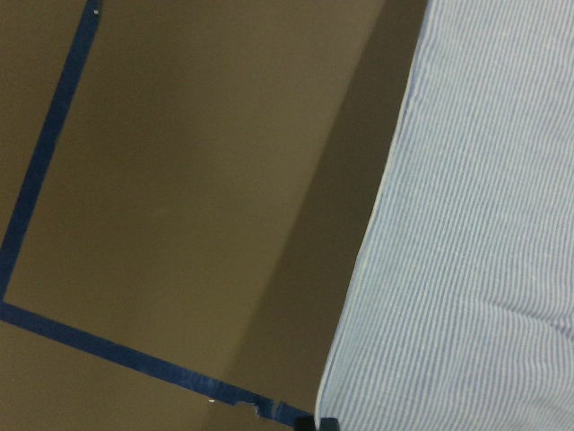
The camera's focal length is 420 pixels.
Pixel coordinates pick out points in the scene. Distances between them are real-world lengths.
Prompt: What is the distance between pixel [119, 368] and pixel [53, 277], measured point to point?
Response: 6.1 cm.

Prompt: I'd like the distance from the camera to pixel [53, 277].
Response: 22.5 cm.

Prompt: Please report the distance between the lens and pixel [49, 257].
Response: 22.5 cm.

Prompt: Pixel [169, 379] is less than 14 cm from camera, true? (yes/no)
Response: No.

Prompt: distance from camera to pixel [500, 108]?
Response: 21.6 cm.

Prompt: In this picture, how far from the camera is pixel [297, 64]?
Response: 22.0 cm.

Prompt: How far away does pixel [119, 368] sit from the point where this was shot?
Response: 22.5 cm.

